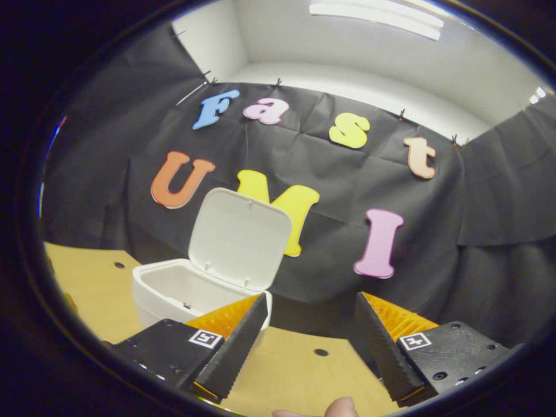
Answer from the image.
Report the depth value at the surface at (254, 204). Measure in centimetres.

Maybe 36.2 centimetres.

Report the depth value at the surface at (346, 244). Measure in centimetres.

Maybe 62.3 centimetres.

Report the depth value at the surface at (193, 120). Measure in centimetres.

Maybe 90.8 centimetres.

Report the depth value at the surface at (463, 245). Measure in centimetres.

Maybe 45.6 centimetres.

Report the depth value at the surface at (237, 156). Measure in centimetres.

Maybe 79.4 centimetres.

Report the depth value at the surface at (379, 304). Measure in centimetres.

Maybe 10.0 centimetres.

